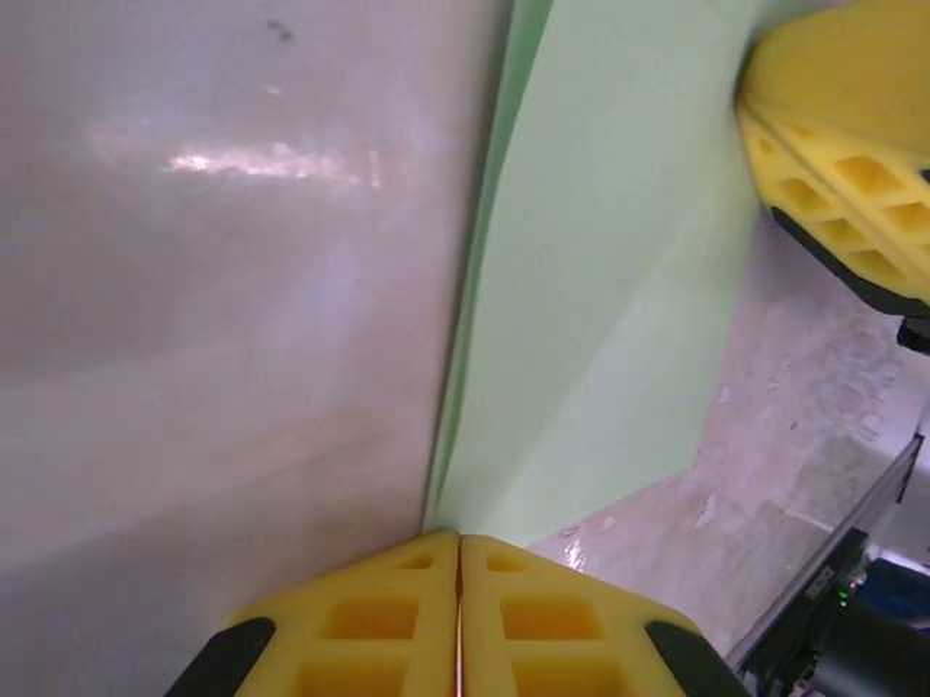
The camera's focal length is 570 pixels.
how far forward must the claw go to be level with the paper at [618, 209]
In centimetres, please. Answer: 3.0
Where does the paper at [618, 209] sit, left or right, with respect to the gripper? Answer: right
